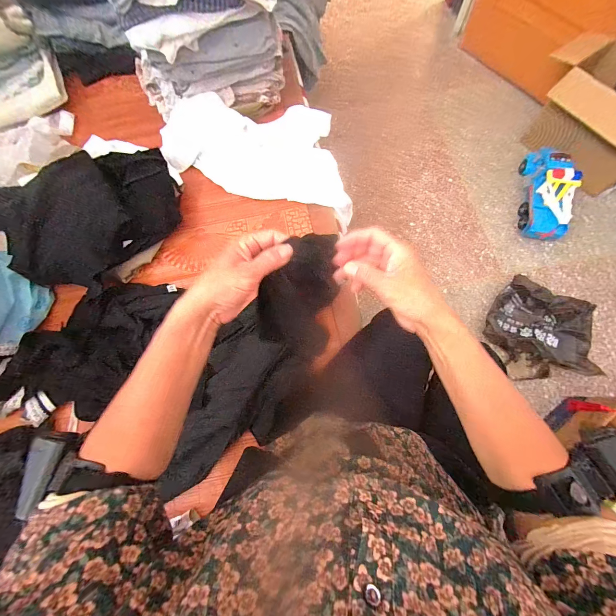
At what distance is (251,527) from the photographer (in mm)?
213

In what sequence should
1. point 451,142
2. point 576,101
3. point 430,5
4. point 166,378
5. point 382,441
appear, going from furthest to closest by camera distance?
point 430,5 → point 451,142 → point 576,101 → point 382,441 → point 166,378

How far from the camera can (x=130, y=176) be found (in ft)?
1.89

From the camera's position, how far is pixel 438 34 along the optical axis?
122.9 cm

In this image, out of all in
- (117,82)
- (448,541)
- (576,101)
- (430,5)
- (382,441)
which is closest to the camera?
(448,541)

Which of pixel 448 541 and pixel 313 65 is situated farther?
pixel 313 65

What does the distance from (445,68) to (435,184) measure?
1.779ft

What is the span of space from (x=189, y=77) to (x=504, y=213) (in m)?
1.09

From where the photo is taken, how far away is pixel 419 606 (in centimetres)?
16.9

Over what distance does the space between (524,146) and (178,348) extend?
1.43 metres

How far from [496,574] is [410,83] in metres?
1.57

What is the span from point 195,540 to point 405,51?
176.2 centimetres

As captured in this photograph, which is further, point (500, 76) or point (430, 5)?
point (430, 5)

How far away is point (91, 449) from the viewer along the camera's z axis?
25.2 cm

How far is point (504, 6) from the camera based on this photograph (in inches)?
39.82

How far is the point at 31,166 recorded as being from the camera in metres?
0.61

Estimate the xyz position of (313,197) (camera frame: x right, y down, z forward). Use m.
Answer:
(0.012, -0.253, 0.635)

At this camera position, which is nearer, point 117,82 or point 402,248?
point 402,248

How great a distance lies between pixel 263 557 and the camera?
196 mm

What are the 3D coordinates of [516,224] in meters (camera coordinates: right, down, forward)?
(0.759, -0.304, 1.009)

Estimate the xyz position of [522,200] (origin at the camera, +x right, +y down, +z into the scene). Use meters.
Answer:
(0.789, -0.398, 1.020)

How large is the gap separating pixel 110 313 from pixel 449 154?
50.38 inches

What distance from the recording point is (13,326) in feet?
1.75
